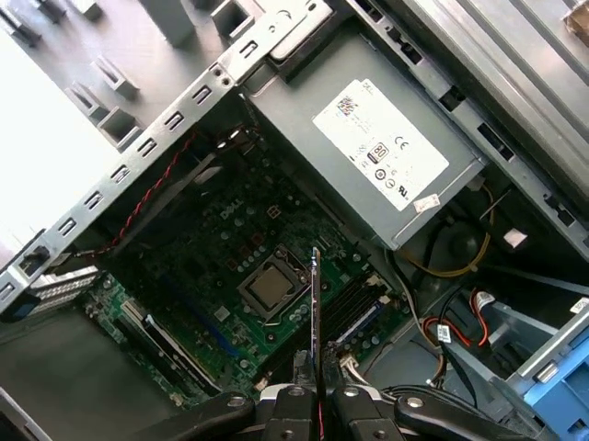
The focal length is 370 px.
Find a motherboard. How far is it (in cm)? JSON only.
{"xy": [207, 307], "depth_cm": 36.8}
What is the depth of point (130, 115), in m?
0.35
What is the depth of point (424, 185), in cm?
22.2
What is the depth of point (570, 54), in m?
0.37
